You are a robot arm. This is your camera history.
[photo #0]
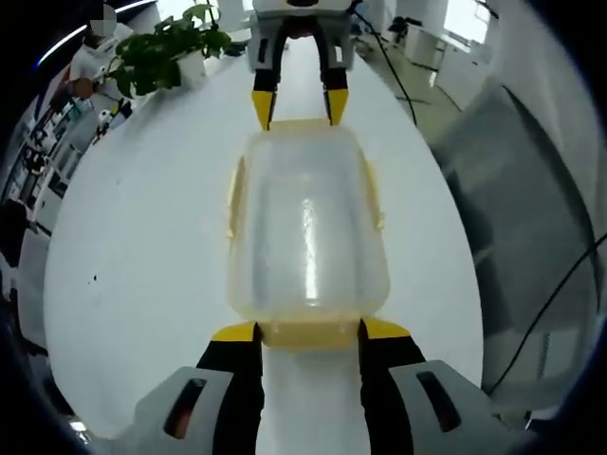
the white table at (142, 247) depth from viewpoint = 21.3 cm
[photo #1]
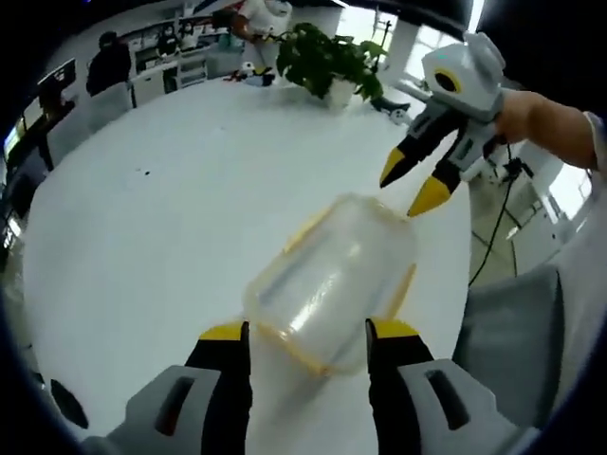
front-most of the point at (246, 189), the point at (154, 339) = the point at (154, 339)
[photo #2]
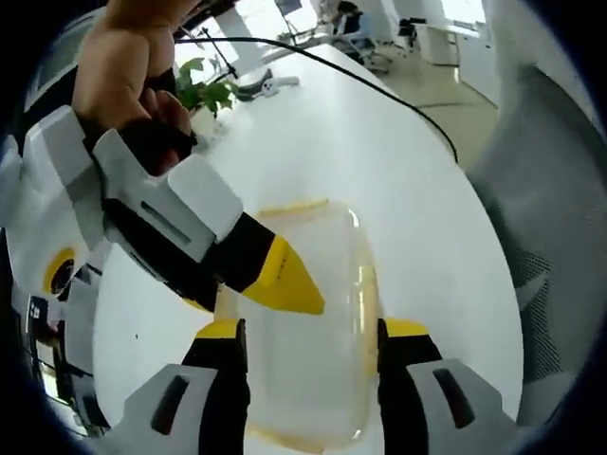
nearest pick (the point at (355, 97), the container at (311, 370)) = the container at (311, 370)
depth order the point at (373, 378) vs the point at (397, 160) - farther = the point at (397, 160)
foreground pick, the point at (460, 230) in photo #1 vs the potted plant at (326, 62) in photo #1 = the point at (460, 230) in photo #1
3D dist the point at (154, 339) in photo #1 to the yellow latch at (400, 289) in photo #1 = 31.0 cm
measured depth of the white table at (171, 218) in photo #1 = 24.2 cm
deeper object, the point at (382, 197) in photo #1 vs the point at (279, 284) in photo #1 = the point at (382, 197) in photo #1
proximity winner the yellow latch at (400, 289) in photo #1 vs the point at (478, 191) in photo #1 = the yellow latch at (400, 289) in photo #1
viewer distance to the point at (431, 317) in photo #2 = 14.0 cm
